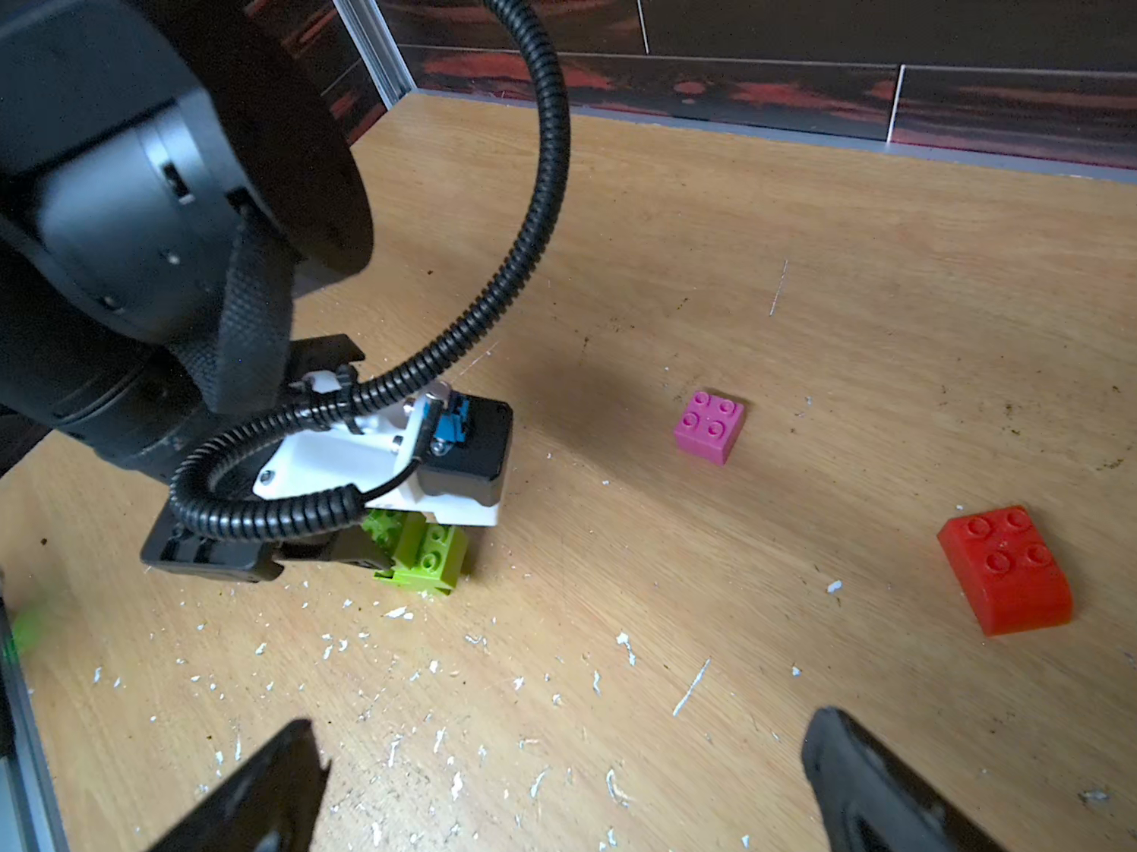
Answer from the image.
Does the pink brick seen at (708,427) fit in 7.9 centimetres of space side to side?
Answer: yep
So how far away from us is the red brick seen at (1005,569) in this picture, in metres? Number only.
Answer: 0.222
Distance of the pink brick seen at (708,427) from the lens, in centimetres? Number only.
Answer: 29.9
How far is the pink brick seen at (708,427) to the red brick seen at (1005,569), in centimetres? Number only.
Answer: 14.4
